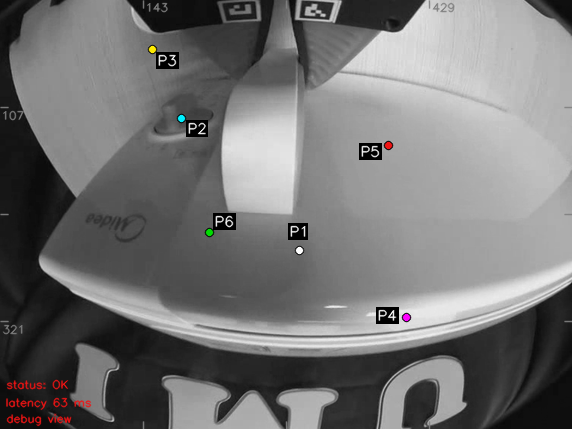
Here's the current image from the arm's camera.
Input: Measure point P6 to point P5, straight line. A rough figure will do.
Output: About 0.09 meters
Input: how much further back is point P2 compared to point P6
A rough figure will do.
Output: About 0.04 meters
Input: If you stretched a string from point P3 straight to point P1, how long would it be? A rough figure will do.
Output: About 0.29 meters
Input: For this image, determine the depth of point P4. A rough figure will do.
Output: About 0.06 meters
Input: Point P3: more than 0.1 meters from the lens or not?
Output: Yep
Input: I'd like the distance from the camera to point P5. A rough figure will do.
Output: About 0.10 meters
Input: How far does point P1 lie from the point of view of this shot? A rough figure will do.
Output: About 0.07 meters
